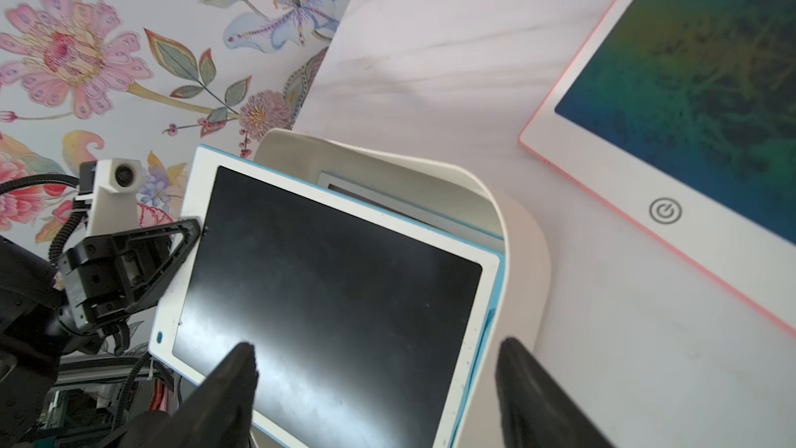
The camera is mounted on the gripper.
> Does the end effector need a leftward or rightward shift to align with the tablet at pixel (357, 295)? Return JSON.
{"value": "left"}
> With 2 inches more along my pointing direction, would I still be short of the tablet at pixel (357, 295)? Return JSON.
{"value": true}
